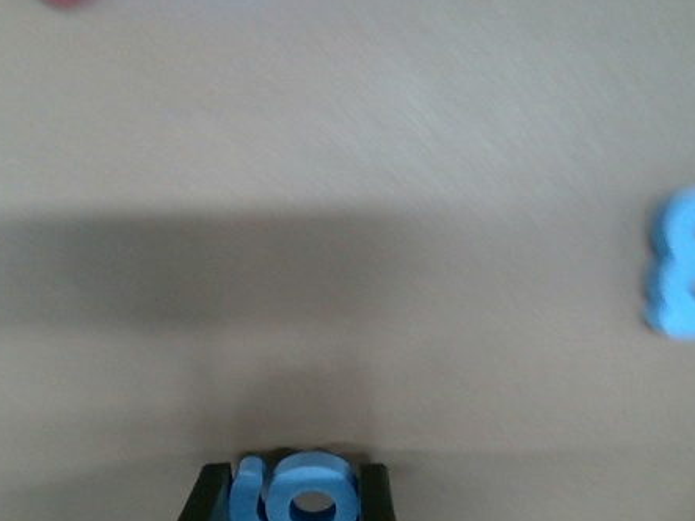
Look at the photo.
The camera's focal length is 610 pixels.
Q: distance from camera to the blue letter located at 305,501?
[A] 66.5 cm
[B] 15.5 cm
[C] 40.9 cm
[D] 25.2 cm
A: B
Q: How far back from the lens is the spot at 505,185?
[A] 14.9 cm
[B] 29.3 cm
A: A
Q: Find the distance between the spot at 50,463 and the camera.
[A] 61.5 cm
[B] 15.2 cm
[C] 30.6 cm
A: B
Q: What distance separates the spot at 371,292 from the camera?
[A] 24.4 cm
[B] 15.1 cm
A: B
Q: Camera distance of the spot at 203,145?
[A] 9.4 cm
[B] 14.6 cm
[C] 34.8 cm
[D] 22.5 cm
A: B
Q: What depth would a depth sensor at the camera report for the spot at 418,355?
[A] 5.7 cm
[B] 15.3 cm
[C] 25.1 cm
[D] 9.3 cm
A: B
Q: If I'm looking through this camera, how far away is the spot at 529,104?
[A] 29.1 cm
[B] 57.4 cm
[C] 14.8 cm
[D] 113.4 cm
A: C
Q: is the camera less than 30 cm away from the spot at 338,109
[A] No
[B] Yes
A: B
